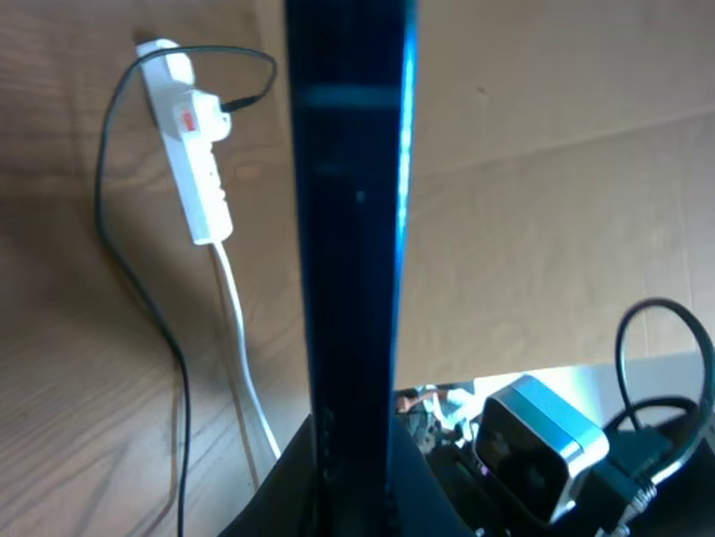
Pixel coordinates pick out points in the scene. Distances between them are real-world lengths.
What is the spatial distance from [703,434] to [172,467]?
0.384 metres

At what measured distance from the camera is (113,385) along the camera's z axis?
36.3 cm

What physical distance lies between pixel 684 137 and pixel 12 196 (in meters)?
0.880

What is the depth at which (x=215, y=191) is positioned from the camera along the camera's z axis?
53.4 cm

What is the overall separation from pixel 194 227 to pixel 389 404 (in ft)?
1.579

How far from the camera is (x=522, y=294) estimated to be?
874 millimetres

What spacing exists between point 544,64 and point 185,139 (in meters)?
0.591

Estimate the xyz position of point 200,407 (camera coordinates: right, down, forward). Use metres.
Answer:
(-0.154, 0.136, 0.473)

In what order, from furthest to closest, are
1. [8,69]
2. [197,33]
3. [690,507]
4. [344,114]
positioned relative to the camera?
[197,33] → [8,69] → [690,507] → [344,114]

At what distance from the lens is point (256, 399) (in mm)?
582

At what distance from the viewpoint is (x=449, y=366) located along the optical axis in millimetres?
942

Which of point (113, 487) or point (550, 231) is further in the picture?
point (550, 231)

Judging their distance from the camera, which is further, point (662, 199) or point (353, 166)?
point (662, 199)

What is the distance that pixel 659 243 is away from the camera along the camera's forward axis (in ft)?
2.634

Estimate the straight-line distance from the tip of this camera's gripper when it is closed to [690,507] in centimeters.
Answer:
20.8

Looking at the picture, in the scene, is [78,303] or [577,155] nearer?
[78,303]

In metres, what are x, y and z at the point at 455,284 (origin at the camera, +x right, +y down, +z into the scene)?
(0.180, 0.029, 0.897)

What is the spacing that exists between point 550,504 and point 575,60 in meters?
0.769

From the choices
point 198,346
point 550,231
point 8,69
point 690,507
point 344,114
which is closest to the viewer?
point 344,114

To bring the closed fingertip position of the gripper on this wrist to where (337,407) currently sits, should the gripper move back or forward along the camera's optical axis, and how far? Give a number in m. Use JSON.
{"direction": "back", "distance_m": 0.034}

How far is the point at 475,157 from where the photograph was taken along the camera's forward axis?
83.2cm

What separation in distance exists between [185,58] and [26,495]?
0.416 metres

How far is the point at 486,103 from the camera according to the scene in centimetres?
80.8

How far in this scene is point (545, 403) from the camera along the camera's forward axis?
180mm

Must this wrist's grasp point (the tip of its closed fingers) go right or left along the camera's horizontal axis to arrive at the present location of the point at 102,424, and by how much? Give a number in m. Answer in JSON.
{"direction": "left", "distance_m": 0.182}

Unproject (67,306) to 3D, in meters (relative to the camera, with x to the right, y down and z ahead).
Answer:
(-0.200, 0.026, 0.333)

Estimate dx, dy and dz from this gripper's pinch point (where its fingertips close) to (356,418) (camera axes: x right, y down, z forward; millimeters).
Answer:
(0, -14, -33)
